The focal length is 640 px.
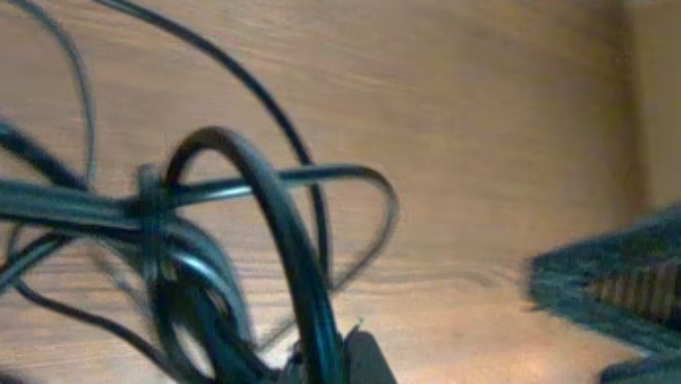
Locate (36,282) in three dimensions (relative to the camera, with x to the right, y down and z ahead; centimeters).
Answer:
(-16.4, 4.8, 35.1)

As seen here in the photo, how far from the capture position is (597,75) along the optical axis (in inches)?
33.56

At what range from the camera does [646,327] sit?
21.2 cm

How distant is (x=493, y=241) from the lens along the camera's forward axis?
2.119 feet

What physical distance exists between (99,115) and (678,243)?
1.028 feet

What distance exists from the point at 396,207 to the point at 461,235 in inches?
3.64

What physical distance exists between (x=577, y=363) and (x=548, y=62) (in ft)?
1.159

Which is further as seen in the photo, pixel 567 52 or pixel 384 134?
pixel 567 52

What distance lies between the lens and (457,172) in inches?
24.23

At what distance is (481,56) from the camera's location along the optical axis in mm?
666

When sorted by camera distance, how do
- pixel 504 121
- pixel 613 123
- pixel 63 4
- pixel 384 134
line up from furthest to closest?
pixel 613 123
pixel 504 121
pixel 384 134
pixel 63 4

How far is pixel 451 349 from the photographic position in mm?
586

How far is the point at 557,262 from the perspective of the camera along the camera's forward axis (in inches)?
8.55

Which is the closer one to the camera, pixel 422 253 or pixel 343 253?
pixel 343 253

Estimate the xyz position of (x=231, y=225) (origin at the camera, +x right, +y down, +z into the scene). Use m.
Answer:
(-0.074, 0.022, 0.437)

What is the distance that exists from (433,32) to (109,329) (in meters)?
0.402

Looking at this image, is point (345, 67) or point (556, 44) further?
point (556, 44)

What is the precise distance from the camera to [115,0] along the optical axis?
0.392 metres

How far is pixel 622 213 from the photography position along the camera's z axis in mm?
858

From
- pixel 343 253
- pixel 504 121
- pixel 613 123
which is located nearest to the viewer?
pixel 343 253

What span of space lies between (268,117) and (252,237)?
3.47 inches

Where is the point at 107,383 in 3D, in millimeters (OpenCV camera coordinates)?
(-132, 108, 373)

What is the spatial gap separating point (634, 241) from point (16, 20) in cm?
33.2
